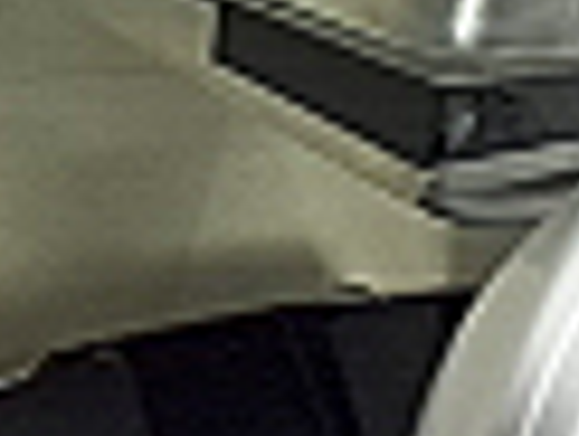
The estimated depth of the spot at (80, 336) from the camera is 935 mm.
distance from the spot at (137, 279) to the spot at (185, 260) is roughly 66 mm
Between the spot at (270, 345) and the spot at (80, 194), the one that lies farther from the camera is the spot at (80, 194).
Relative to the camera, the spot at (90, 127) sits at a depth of 995 mm.
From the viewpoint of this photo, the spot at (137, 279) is 986 mm away.
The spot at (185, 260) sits 1026 mm from the camera.
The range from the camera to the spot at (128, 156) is 1015 mm.
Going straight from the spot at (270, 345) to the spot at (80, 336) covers 260 mm.
